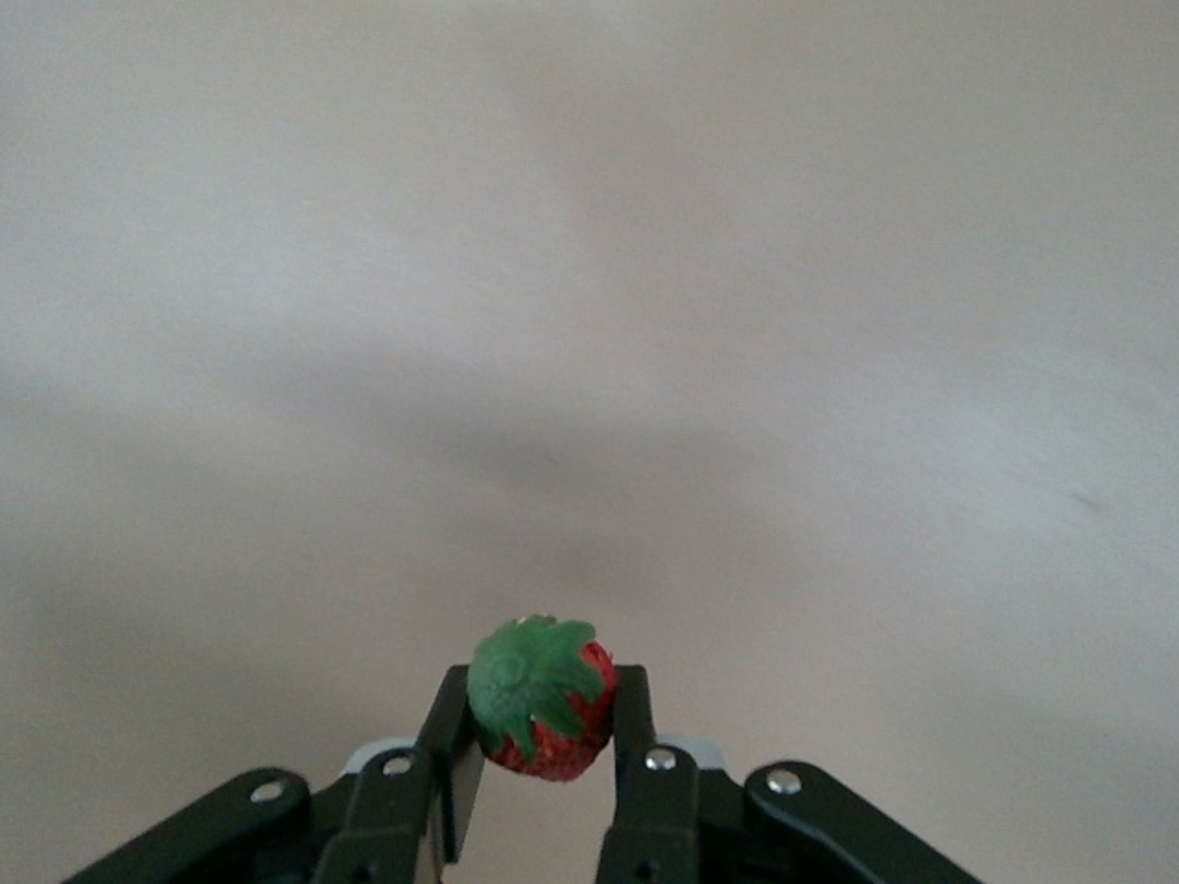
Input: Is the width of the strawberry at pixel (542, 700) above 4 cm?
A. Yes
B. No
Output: B. No
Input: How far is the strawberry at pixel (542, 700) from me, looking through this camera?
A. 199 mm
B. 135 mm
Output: B. 135 mm
